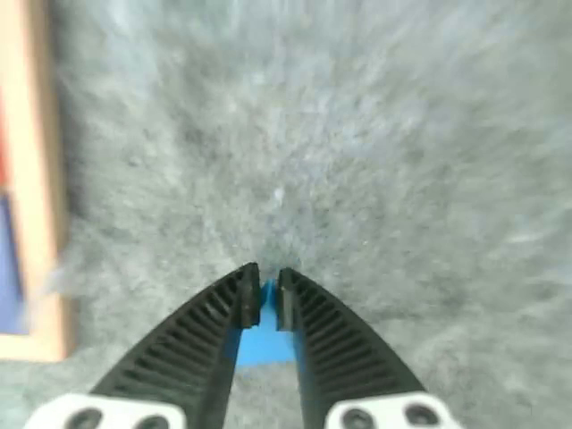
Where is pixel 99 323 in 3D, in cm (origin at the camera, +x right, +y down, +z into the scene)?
(-6.6, 3.7, 13.8)

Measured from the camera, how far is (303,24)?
10.4cm

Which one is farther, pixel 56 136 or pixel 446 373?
pixel 446 373

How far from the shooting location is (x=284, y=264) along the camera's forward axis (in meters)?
0.132

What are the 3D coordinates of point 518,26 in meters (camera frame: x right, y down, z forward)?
(0.059, -0.049, 0.106)

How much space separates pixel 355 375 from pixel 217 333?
0.111ft

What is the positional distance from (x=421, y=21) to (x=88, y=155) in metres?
0.099

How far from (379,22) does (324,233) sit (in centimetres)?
6.2

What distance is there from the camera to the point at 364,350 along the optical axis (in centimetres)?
9.4

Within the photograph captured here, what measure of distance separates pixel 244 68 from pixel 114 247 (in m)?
0.068

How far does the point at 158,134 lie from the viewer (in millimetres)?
115

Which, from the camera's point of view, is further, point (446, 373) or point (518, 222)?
point (446, 373)

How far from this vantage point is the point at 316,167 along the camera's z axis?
0.393 feet

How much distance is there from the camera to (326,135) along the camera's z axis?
11.6cm

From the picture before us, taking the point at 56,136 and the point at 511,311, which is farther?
the point at 511,311

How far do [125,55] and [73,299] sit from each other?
3.17 inches

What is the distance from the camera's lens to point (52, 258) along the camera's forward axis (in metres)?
0.121

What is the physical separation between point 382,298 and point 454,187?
0.044m

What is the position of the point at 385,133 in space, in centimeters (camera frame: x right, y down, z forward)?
(2.6, -2.3, 11.6)

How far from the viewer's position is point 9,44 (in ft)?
0.317

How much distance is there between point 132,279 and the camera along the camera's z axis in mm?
132
